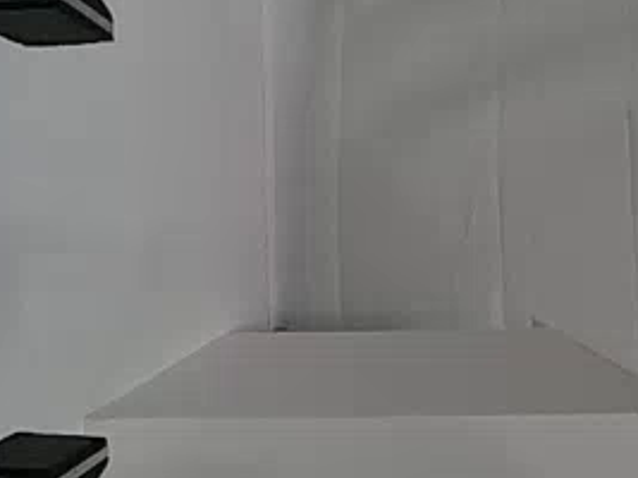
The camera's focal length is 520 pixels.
Question: camera to the point at [182, 374] distance pls
Roughly is fine. Don't use digits.
Answer: Eighteen inches

Question: what's the real distance the point at [60, 366] to the point at [170, 5]
Roughly is fine. Don't use digits.
Answer: Fourteen inches

Question: Distance to the point at [519, 321] exceeds distance to the point at [60, 366] by how much? Roughly is fine. Don't use digits.
Answer: Twenty-one inches

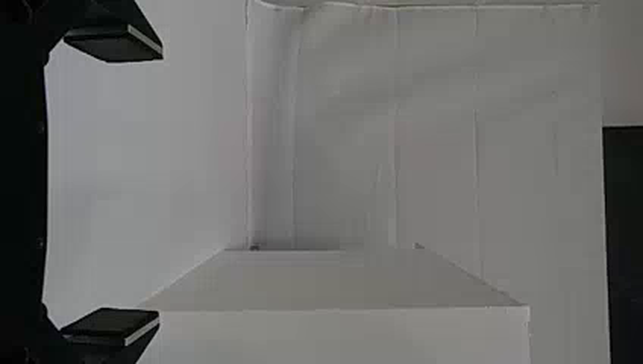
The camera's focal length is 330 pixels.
Question: camera to the point at [238, 106] distance pls
Roughly is fine. Don't use digits.
Answer: Thirty-one inches

Question: what's the real distance the point at [560, 191] to the point at [326, 132]
Roughly is fine. Don't use digits.
Answer: Twenty-seven inches

Question: Distance to the point at [326, 132] exceeds distance to the point at [182, 58] by how much? Roughly is fine. Don't use digits.
Answer: Seventeen inches

